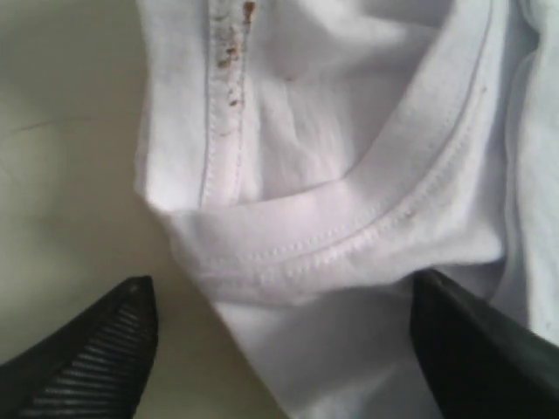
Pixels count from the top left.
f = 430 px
(1) For a straight-on approach to the white T-shirt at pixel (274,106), what lateral and vertical repositioning does the gripper need first?
Solution: Left by 3 mm / up by 51 mm.
(2) Measured only along the gripper's pointing direction, how far away from the fingertips is the white T-shirt?
Solution: 23 mm.
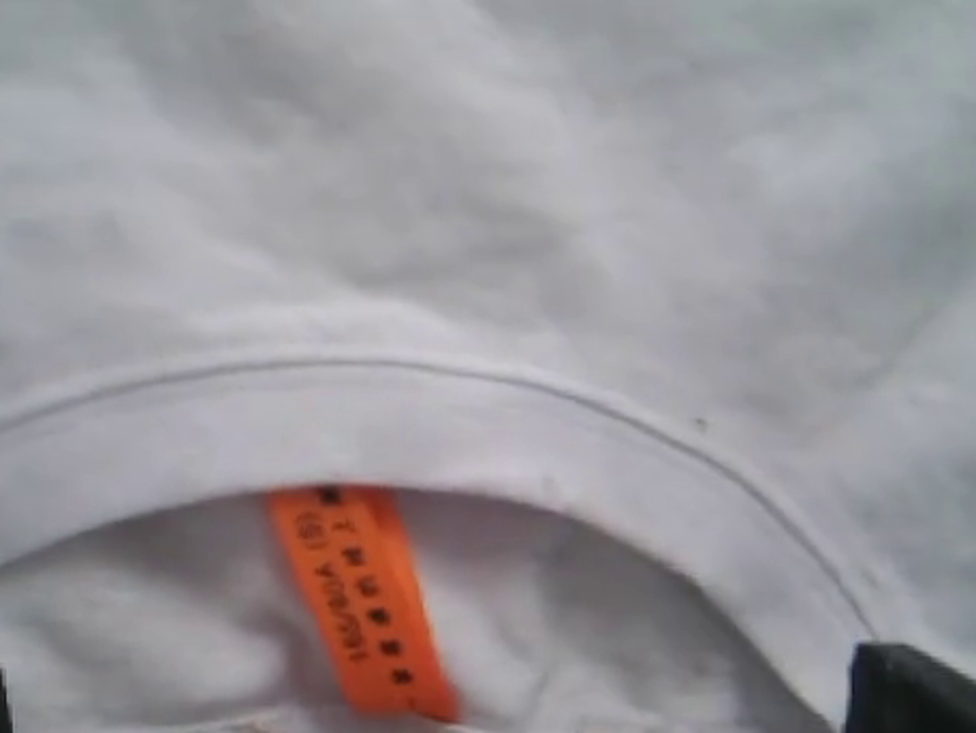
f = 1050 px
(3) For a straight-on approach to the white T-shirt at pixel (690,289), what lateral and vertical repositioning does the gripper need first?
Solution: Right by 41 mm / up by 38 mm.
(4) Measured only along the gripper's pointing direction, how far away from the fingertips is the white T-shirt?
Solution: 59 mm.
